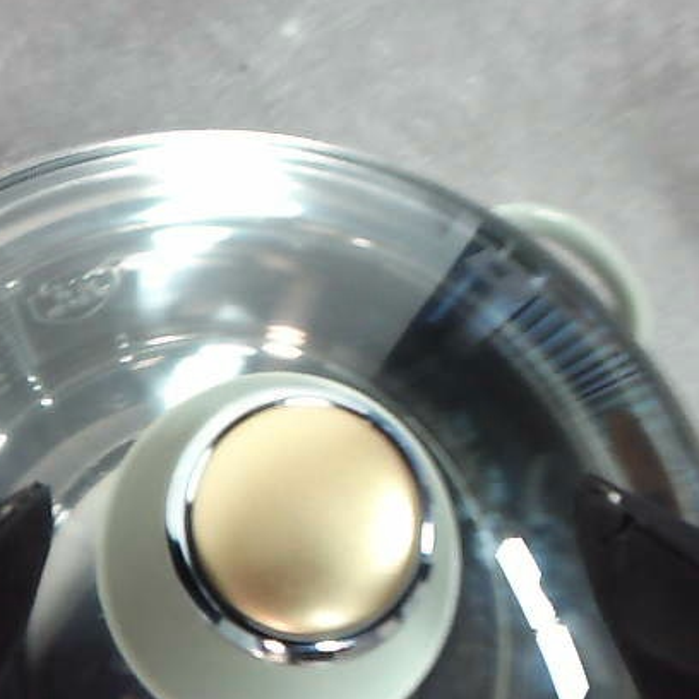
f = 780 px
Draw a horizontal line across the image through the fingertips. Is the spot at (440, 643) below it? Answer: Yes.
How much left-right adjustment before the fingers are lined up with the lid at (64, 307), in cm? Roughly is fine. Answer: 7 centimeters to the left to line up with the lid at (64, 307).
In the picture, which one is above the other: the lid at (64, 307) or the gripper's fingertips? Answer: In the picture, the lid at (64, 307) is above the gripper's fingertips.
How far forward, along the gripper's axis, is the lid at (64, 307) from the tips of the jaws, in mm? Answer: 98 millimeters from the fingertips.
